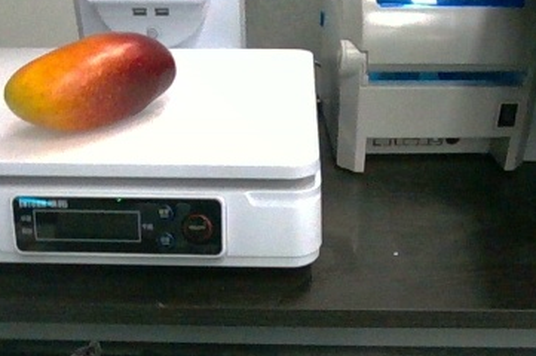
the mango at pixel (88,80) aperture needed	5.7 cm
